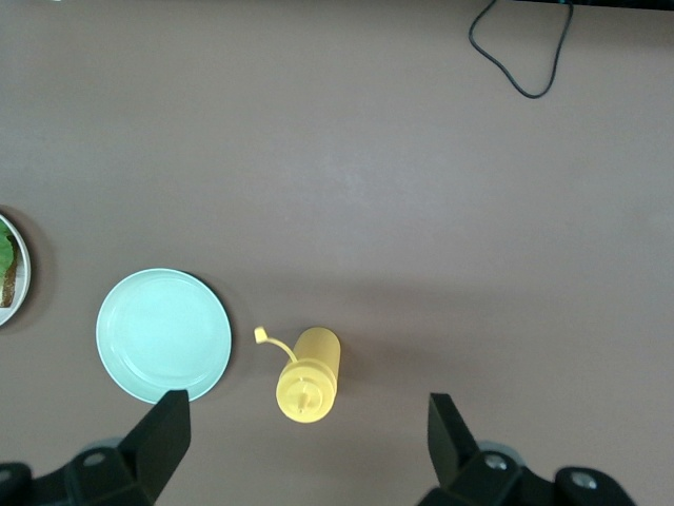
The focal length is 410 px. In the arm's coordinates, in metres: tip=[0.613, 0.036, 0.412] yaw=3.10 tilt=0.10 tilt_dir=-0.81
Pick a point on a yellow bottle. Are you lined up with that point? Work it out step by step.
Yellow bottle: pixel (308, 382)
Going straight down, the gripper lands at: (350, 283)
Gap right in the picture ~ -0.038 m
Gap up in the picture ~ -0.081 m
Picture right, in the arm's axes = (cos(yaw), sin(yaw)) = (cos(3.10), sin(3.10)) = (-0.999, 0.042)
Picture up, in the arm's axes = (-sin(yaw), cos(yaw)) = (-0.042, -0.999)
Move = gap right * picture right + gap up * picture up = -0.038 * (-0.999, 0.042) + (-0.081) * (-0.042, -0.999) = (0.041, 0.079) m
New position = tip + move = (0.613, 0.036) + (0.041, 0.079) = (0.654, 0.115) m
Distance to move = sqrt(0.041**2 + 0.079**2) = 0.089 m
Lined up (within 0.02 m)? 0.089 >= 0.02, so no
